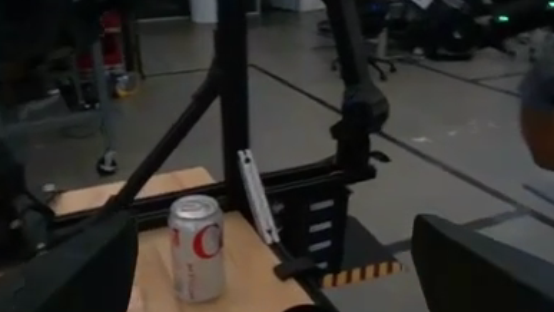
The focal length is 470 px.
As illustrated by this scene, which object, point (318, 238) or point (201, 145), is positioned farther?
point (201, 145)

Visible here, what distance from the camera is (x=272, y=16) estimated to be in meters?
6.82

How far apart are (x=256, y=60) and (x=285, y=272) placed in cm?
489.7

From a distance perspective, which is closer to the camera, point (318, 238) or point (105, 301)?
point (105, 301)

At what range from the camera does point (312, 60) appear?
5509mm

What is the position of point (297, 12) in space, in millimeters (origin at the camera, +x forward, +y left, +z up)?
(6741, -277, 2076)

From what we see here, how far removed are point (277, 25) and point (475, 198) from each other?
15.000 feet

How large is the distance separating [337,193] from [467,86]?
4.46 m

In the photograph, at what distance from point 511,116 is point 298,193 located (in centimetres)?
373.9

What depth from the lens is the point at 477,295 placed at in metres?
0.09

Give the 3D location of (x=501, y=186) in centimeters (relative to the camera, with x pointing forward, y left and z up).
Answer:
(281.7, -131.8, -18.2)

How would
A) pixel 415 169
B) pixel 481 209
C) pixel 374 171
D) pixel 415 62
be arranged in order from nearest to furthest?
pixel 374 171 → pixel 481 209 → pixel 415 169 → pixel 415 62

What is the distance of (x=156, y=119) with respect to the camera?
11.884 feet

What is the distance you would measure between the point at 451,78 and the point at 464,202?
2893 mm

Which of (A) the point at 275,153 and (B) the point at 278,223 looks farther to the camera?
(A) the point at 275,153

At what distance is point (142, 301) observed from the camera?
569 millimetres

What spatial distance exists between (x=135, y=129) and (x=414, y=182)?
2.00 metres

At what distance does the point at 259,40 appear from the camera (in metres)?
6.02

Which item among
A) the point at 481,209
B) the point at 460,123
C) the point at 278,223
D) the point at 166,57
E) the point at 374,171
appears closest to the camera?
the point at 278,223

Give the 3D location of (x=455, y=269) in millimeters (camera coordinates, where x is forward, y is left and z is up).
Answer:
(95, -36, -23)

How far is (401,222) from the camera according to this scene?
2405 millimetres

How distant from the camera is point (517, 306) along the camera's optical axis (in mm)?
79

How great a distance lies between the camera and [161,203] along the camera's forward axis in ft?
2.48
